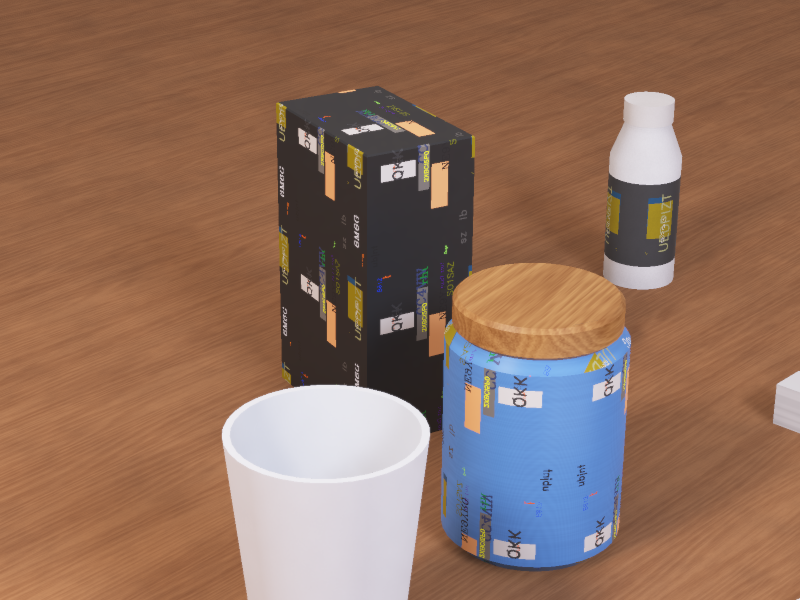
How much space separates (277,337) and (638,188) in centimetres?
23.5

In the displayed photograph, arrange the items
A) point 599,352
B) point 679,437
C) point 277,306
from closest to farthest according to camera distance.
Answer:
1. point 599,352
2. point 679,437
3. point 277,306

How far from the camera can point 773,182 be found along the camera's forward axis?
50.26 inches

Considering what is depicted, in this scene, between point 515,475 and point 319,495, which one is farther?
point 515,475

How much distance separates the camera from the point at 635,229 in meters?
1.086

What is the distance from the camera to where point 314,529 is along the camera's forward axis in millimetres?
665

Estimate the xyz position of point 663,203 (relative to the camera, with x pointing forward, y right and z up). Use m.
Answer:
(1.080, 0.159, 0.058)

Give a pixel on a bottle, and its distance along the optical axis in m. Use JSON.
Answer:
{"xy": [643, 195], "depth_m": 1.076}

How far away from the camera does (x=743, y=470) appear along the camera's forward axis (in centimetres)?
89.5

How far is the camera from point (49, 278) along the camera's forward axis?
1.110m

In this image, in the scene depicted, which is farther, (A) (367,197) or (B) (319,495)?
(A) (367,197)

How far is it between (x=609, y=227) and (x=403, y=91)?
1.343 ft

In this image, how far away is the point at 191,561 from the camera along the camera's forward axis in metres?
0.815

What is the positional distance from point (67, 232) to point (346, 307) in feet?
1.131

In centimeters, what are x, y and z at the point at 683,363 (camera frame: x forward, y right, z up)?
(100.6, 15.9, -3.6)

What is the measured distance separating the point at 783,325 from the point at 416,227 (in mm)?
285

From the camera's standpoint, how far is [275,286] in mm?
1101

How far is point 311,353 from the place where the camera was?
0.945m
